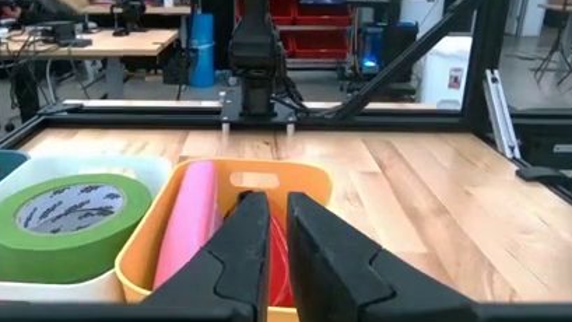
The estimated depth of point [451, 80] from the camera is 3.241m.
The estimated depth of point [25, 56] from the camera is 1.802m.
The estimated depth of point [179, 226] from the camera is 0.332m.
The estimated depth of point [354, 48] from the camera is 3.660m.
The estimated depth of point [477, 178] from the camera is 0.624m.
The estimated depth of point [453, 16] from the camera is 0.741m.
